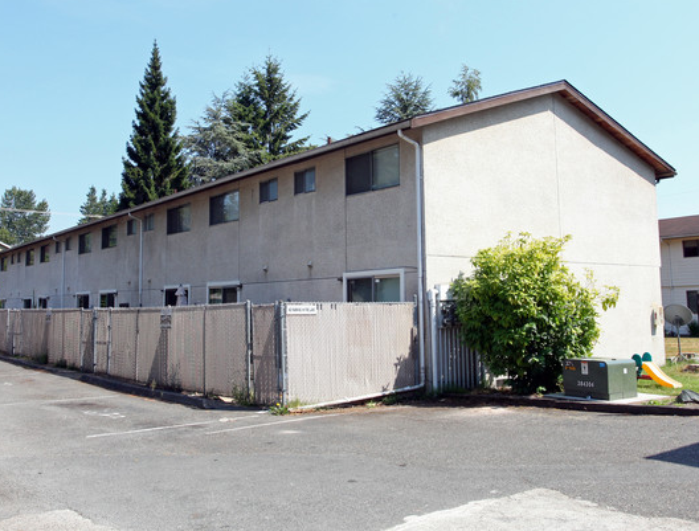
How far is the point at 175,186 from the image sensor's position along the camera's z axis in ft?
153

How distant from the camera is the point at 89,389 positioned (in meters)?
15.2

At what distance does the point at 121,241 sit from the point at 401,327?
17427 mm

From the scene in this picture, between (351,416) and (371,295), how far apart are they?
14.4 ft

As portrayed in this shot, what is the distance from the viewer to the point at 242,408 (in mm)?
11796

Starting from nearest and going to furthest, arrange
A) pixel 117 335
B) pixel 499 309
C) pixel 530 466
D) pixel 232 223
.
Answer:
pixel 530 466 < pixel 499 309 < pixel 117 335 < pixel 232 223

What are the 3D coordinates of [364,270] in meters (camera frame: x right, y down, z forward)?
(0.34, 0.12, 14.93)

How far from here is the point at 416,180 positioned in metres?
13.7

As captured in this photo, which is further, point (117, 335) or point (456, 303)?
point (117, 335)

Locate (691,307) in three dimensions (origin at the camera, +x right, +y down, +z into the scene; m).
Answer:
(18.27, 2.24, 35.58)

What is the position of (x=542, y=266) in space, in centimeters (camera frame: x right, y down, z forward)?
(369, 2, 1266)

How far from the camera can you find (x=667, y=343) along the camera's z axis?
27608 mm

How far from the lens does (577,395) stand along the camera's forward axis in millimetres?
11947

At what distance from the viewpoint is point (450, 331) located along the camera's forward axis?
1381cm

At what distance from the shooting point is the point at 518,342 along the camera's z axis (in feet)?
40.5

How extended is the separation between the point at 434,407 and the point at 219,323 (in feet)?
14.4

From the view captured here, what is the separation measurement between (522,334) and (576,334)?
3.93ft

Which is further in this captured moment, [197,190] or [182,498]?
[197,190]

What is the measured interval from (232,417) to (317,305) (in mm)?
2402

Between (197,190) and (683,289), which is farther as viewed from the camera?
(683,289)

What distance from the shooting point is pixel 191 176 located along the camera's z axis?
4740 cm

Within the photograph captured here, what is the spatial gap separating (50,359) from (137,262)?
5.91 metres

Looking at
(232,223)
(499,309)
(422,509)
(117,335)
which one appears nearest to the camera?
(422,509)
